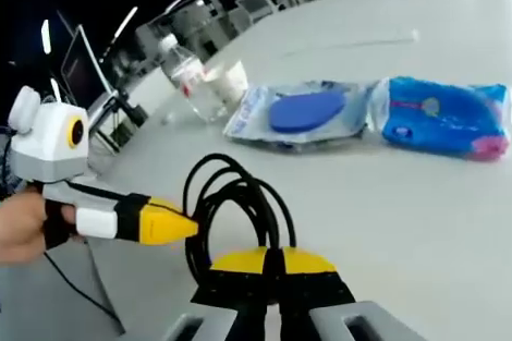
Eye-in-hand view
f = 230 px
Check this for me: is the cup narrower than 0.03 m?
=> no
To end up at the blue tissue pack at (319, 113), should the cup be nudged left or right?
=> right
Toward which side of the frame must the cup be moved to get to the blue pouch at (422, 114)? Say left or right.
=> right
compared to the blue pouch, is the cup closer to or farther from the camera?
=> farther
